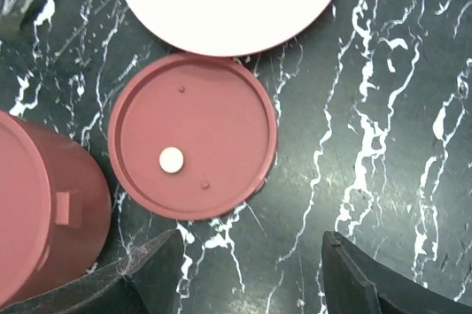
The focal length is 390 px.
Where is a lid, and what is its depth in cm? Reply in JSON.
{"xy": [194, 117], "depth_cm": 33.5}
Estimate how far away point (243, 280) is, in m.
0.324
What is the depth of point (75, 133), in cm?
34.6
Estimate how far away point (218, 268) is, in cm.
32.7
